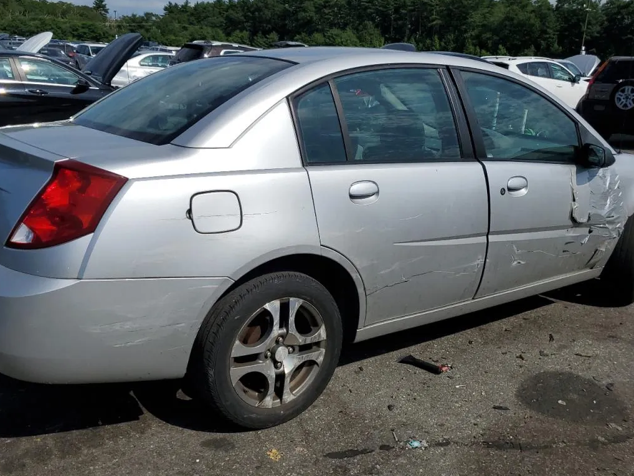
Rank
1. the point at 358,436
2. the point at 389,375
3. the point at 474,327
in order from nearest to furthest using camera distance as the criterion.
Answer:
1. the point at 358,436
2. the point at 389,375
3. the point at 474,327

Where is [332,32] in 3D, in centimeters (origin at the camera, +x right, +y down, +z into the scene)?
(160, -2080, 6807)

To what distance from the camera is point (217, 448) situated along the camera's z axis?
2.80 metres

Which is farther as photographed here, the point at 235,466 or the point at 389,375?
the point at 389,375

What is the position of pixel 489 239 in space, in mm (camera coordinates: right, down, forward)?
(914, 9, 3536)

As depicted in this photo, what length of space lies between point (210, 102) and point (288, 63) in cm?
50

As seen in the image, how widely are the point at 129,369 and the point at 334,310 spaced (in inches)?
36.8

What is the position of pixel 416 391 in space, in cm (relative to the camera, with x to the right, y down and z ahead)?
(51, 79, 339)

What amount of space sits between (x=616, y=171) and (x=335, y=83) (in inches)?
84.8

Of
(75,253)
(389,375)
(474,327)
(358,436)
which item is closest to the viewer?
(75,253)

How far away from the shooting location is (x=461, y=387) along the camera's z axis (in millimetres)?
3450

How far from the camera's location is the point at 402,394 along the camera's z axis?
335cm

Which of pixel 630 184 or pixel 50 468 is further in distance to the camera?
pixel 630 184

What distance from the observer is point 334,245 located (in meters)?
2.90

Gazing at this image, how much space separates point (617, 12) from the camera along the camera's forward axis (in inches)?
1892

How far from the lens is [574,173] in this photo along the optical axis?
3.95 m

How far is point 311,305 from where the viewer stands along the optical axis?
2.90 metres

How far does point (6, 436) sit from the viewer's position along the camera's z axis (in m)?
2.79

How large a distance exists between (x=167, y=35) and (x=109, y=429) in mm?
69699

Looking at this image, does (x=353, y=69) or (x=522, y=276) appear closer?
(x=353, y=69)

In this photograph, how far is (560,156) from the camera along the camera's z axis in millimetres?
3944

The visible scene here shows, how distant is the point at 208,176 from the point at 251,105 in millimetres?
419

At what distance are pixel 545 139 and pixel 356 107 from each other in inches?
55.0
